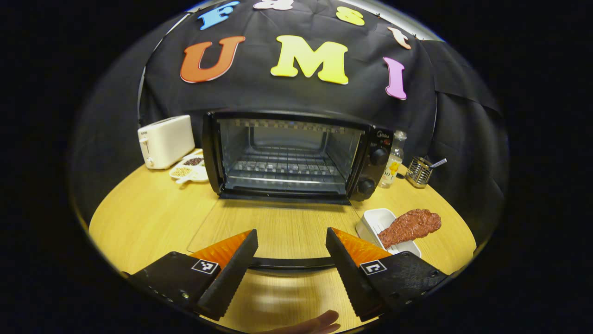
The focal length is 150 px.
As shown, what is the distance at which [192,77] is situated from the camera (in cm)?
38.8

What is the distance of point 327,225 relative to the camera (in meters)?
0.251

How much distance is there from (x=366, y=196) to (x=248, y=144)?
1.160 feet

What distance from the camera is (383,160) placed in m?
0.228

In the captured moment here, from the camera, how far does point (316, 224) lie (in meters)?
0.252

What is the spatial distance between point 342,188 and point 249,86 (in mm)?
520

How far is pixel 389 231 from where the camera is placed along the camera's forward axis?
18.2 centimetres

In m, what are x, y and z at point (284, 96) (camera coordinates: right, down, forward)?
(-0.038, -0.319, 0.508)

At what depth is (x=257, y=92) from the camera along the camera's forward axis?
1.596ft

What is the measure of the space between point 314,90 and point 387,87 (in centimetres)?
38.0

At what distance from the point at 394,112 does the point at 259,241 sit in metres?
0.801

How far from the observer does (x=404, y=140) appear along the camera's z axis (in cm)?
30.8

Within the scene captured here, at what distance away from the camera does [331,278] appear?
0.151 m

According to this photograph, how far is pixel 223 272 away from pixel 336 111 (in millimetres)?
639

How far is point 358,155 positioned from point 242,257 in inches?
9.20

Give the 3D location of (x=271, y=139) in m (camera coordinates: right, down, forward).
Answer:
(-0.072, -0.105, 0.458)

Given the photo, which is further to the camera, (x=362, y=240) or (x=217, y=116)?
(x=217, y=116)

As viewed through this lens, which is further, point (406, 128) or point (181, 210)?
point (406, 128)

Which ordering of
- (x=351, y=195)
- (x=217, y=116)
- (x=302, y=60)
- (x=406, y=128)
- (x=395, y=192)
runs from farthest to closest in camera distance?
(x=406, y=128)
(x=302, y=60)
(x=395, y=192)
(x=351, y=195)
(x=217, y=116)

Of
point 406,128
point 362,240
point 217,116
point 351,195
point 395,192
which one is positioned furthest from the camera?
point 406,128

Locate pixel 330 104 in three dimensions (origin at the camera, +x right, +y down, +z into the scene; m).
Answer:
(0.148, -0.299, 0.541)

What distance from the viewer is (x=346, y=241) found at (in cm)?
11.0

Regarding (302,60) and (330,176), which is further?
(302,60)
